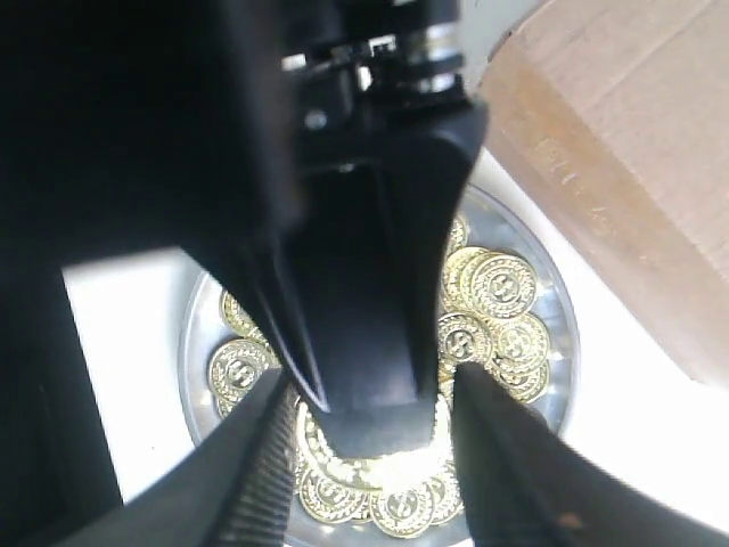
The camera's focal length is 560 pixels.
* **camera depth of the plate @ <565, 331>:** 29.3cm.
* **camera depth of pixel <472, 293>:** 29.6cm.
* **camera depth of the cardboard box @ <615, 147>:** 19.9cm.
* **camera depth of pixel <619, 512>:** 6.6cm.
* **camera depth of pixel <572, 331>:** 29.2cm.
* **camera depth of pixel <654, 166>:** 19.9cm.
